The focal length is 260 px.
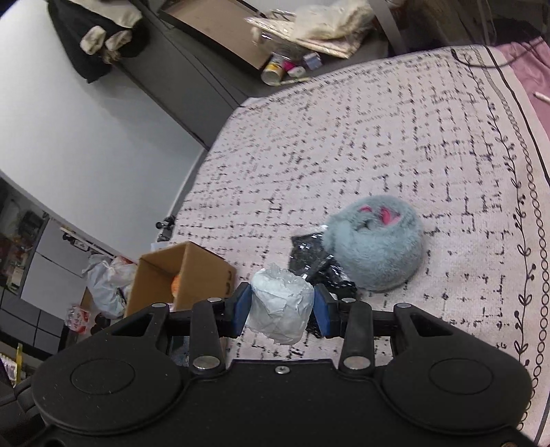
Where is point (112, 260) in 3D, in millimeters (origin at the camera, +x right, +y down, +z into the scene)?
(-1026, 204, 1301)

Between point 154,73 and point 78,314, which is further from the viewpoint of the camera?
point 78,314

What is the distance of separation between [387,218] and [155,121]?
1.624 meters

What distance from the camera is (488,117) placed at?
243mm

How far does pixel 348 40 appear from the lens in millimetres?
574

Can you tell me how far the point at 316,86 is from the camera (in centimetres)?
51.1

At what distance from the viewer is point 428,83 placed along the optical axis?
32.5 cm

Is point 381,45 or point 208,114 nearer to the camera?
point 381,45

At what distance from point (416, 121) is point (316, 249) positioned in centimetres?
23.6

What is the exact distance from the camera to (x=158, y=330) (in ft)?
0.228

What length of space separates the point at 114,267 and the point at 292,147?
1320mm

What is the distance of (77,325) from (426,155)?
8.586 feet

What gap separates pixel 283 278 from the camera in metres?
0.132

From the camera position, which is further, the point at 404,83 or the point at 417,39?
the point at 417,39

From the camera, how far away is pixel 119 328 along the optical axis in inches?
2.66

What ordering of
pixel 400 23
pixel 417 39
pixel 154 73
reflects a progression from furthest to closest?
pixel 154 73 > pixel 417 39 > pixel 400 23

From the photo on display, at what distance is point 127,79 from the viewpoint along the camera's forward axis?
3.901 ft

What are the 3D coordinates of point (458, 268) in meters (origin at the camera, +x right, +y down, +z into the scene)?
(0.165, 0.039, 0.198)

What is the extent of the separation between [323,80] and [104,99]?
1.335m

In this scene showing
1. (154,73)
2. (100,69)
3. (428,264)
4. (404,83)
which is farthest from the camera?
(154,73)

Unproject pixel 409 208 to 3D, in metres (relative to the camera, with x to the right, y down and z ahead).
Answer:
(0.111, -0.016, 0.205)

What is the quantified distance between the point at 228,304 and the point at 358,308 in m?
0.053

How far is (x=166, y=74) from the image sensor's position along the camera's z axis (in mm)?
1166
